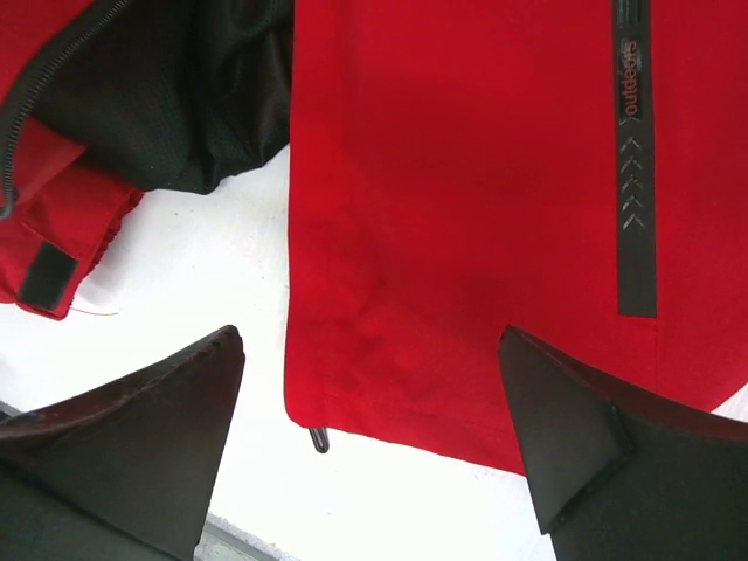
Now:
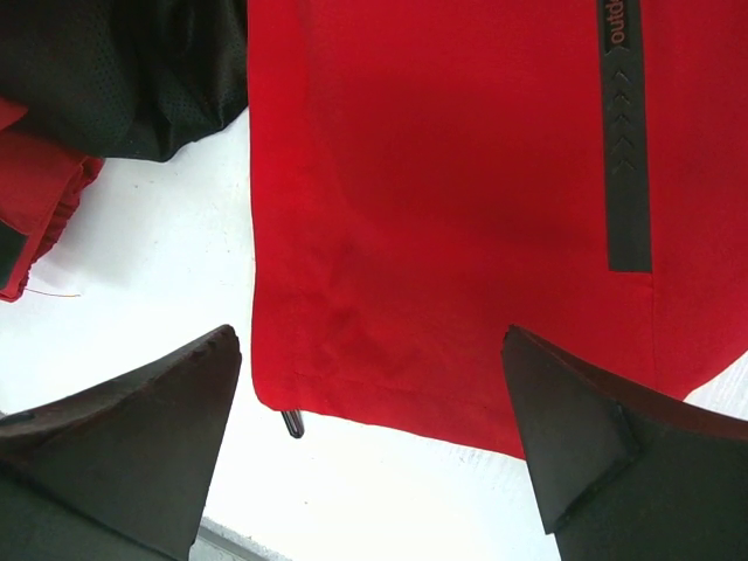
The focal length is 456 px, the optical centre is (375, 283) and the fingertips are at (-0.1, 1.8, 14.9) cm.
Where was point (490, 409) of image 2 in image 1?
[504, 433]
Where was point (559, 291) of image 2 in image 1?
[572, 331]
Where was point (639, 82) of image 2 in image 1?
[650, 149]
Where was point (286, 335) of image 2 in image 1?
[316, 358]
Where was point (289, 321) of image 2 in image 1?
[319, 346]
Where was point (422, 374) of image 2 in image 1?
[444, 399]
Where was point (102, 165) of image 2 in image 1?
[144, 193]
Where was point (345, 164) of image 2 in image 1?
[378, 204]
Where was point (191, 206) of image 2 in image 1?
[228, 234]
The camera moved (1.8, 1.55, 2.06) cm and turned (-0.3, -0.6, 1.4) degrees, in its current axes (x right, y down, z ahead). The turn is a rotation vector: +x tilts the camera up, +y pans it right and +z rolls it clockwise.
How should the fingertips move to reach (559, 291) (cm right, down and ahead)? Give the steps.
In image 1: (572, 331)
Lens distortion: small
Without the rotation = (572, 331) rotated by (0.3, 0.6, -1.4) degrees = (579, 324)
Disparity in y = 324 - 291 = 33 px
Pixels from centre = 324 - 283 = 41 px
Depth = (focal length * move down - pixels from centre * move ahead) / disparity = (456 * 1.55 - 41 * 2.06) / 33 = (706.8 - 84.46) / 33 = 622.34 / 33 = 18.9 cm
Right of the camera = (x - centre x) * depth / focal length = (559 - 375) * 18.9 / 456 = 7.6 cm
Down from the camera = (y - centre y) * depth / focal length = (291 - 283) * 18.9 / 456 = 0.3 cm
From the fingertips = (right, down, depth) - fingertips = (7.6, 0.3, 18.9) - (-0.1, 1.8, 14.9) = (7.7, -1.5, 4.0) cm
Would closing now pinch that exact spot? no
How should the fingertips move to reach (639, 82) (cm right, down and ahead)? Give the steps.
In image 1: (650, 149)
Lens distortion: small
Without the rotation = (650, 149) rotated by (0.3, 0.6, -1.4) degrees = (654, 139)
Disparity in y = 139 - 82 = 57 px
Pixels from centre = 139 - 283 = -144 px
Depth = (focal length * move down - pixels from centre * move ahead) / disparity = (456 * 1.55 - (-144) * 2.06) / 57 = (706.8 - (-296.64)) / 57 = 1003.44 / 57 = 17.6 cm
Right of the camera: about 10.4 cm
Down from the camera: about -7.8 cm
From the fingertips = (right, down, depth) - fingertips = (10.4, -7.8, 17.6) - (-0.1, 1.8, 14.9) = (10.5, -9.6, 2.7) cm
Would closing now pinch that exact spot? no
